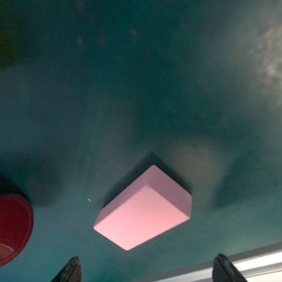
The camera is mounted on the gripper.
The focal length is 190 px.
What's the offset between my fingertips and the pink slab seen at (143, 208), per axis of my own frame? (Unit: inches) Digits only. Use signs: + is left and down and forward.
(0.0, -0.7, 0.8)
